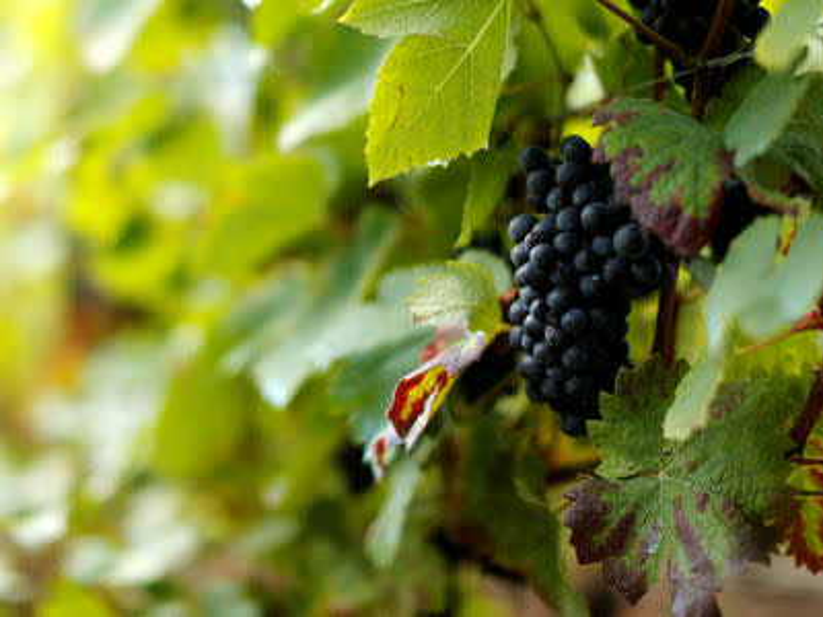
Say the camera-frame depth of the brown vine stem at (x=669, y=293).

54.5 cm.

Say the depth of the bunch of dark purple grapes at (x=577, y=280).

51.6 cm.

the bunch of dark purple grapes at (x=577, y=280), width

6.5 cm wide.

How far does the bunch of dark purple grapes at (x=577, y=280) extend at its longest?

Estimated 12.4 cm.

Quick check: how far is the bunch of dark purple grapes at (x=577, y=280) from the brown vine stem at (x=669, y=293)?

~5.2 cm

